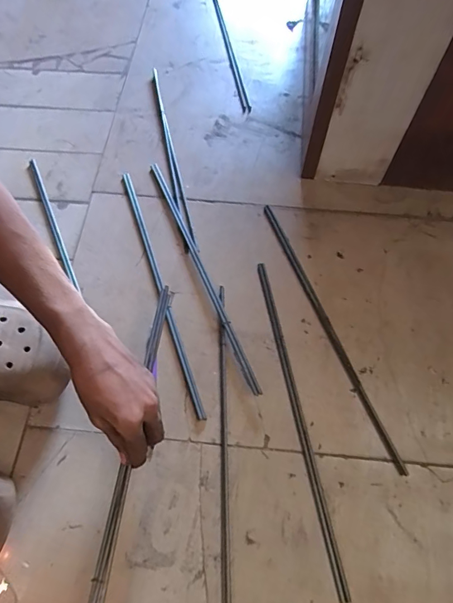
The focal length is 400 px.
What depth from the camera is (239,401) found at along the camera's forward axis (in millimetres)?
491

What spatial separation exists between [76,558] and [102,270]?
34.8 centimetres

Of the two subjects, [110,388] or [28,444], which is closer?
[110,388]

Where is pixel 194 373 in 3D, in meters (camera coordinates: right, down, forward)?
(-0.040, 0.091, 0.509)

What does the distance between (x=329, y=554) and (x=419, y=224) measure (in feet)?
1.497

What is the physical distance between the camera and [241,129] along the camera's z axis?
2.257 ft

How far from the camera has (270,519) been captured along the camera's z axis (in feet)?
1.430

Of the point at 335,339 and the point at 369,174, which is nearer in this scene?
the point at 335,339

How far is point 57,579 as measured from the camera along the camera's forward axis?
41.5 centimetres

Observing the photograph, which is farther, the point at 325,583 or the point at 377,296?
the point at 377,296

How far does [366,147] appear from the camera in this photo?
0.571 meters

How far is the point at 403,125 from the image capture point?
20.68 inches

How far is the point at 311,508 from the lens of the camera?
44.1 cm

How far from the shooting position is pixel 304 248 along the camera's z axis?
583mm

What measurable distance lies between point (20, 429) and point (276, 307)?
34.9 centimetres

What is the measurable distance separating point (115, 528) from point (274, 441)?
0.191 meters

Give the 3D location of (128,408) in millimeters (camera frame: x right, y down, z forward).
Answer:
(-90, 98, 367)

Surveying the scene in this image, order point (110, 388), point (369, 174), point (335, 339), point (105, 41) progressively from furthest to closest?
1. point (105, 41)
2. point (369, 174)
3. point (335, 339)
4. point (110, 388)

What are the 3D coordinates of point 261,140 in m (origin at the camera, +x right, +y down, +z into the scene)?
(0.059, -0.271, 0.674)

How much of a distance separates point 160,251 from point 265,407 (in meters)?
0.272

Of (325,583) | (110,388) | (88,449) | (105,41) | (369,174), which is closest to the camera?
(110,388)

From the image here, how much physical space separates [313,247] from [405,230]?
144 mm

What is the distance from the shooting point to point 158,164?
65.0 centimetres
